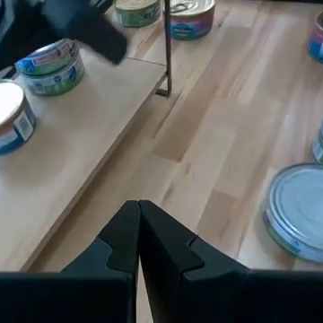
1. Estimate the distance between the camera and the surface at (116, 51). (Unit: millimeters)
175
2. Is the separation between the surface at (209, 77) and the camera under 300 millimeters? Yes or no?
No.
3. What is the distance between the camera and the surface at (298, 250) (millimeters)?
263
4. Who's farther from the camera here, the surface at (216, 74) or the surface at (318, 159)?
surface at (216, 74)
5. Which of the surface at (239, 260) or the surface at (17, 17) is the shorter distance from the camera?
surface at (17, 17)
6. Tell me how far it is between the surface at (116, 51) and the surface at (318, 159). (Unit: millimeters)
245
